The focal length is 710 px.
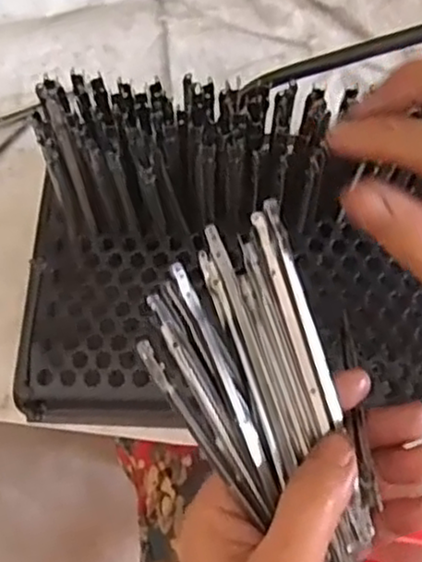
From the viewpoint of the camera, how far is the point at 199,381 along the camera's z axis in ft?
0.858

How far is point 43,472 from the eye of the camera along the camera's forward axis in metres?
0.989

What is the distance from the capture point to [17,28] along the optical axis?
0.488m

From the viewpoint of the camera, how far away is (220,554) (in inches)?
9.89

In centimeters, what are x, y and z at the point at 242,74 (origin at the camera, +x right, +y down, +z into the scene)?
(2.1, -13.8, 47.7)

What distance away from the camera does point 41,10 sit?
49.7cm

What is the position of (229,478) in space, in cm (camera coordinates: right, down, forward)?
(0.7, 7.4, 26.5)

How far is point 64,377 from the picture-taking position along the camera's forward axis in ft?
1.105

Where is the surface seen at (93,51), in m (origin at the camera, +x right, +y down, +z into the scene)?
(-0.078, -0.153, 0.478)

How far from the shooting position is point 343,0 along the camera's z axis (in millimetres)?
492

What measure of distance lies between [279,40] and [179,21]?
2.72 inches

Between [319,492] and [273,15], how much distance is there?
35.7cm

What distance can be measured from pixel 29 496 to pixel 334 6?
0.765 metres

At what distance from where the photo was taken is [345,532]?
26.7cm

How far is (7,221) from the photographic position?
1.472ft

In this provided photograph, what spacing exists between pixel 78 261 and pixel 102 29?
0.197 meters
